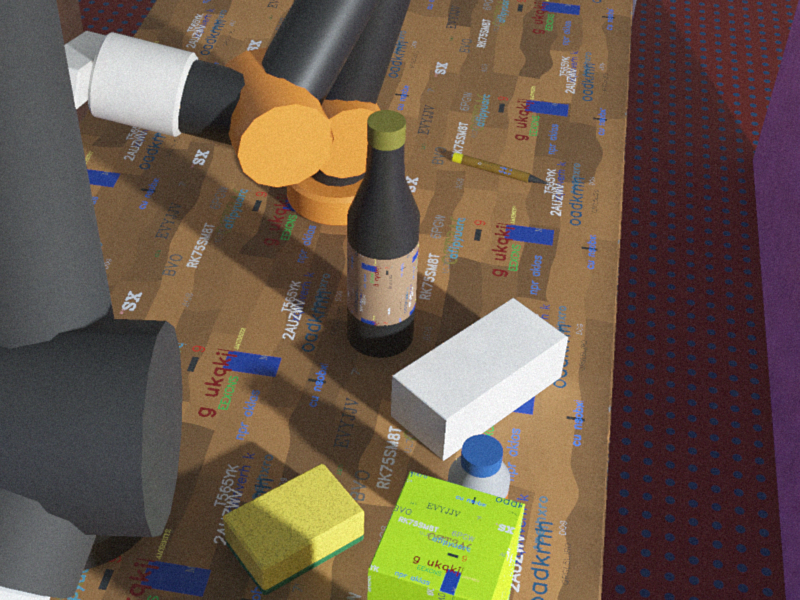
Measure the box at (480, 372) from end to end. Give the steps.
Real size: about 15.1 cm
Endpoints: (405, 426), (549, 325)
Size in pixels = sqrt((549 - 405)^2 + (426 - 325)^2) = 176 px
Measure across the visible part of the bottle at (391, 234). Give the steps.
Real size: about 5.8 cm
Endpoints: (347, 234), (418, 234)
Size in pixels = 418 - 347 = 71 px
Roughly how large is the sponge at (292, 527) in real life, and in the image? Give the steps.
Real size: about 9.5 cm
Endpoints: (237, 559), (349, 495)
Size in pixels = sqrt((349 - 237)^2 + (559 - 495)^2) = 129 px
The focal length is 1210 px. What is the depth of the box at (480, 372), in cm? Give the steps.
Distance = focal length * real size / size in pixels = 1210 * 15.1 / 176 = 103.8 cm
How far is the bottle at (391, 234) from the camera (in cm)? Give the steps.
Distance = focal length * real size / size in pixels = 1210 * 5.8 / 71 = 98.8 cm
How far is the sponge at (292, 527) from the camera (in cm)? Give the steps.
Distance = focal length * real size / size in pixels = 1210 * 9.5 / 129 = 89.1 cm
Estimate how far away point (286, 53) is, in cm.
96.4
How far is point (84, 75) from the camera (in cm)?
93.6
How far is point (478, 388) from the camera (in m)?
0.978
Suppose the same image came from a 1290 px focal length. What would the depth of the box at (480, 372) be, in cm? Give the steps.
Distance = focal length * real size / size in pixels = 1290 * 15.1 / 176 = 110.7 cm
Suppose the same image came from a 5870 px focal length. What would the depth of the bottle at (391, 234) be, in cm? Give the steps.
Distance = focal length * real size / size in pixels = 5870 * 5.8 / 71 = 479.5 cm
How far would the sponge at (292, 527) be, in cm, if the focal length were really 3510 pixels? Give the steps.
Distance = focal length * real size / size in pixels = 3510 * 9.5 / 129 = 258.5 cm
